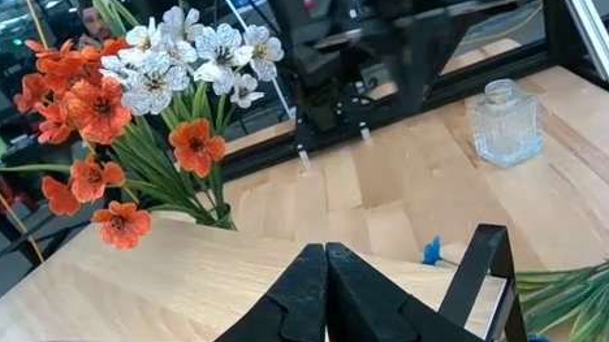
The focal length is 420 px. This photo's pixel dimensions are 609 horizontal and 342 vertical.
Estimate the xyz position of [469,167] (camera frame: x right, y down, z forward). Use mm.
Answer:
(202, -4, 533)

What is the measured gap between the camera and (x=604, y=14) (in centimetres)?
68.6

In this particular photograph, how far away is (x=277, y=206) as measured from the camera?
24.67 inches

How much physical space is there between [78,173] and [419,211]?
0.363 m

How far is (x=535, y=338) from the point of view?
0.314 m

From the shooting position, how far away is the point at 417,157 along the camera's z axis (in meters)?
0.594

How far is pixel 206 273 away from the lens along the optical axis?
0.290m

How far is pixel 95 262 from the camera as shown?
36.4cm

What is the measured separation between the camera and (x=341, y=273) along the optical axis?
0.288 ft

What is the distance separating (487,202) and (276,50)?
12.39 inches

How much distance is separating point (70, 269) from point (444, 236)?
0.373m

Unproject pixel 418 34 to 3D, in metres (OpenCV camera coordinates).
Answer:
(0.094, -0.113, 0.364)

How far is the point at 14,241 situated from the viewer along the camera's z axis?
3.013m

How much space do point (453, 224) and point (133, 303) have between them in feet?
1.087

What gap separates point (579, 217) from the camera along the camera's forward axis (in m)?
0.406

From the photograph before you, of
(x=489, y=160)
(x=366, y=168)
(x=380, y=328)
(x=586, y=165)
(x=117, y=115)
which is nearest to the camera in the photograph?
(x=380, y=328)

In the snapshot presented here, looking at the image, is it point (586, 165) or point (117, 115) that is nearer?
point (117, 115)

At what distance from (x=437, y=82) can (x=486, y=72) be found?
0.242ft

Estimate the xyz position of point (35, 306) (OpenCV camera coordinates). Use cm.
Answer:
(-23.2, 11.6, 34.1)

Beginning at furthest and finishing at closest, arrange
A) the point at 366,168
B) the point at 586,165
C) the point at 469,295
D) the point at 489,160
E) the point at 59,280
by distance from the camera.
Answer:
the point at 366,168, the point at 489,160, the point at 586,165, the point at 59,280, the point at 469,295

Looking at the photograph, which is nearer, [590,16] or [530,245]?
[530,245]

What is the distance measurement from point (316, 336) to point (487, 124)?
1.597ft

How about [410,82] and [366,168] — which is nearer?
[410,82]
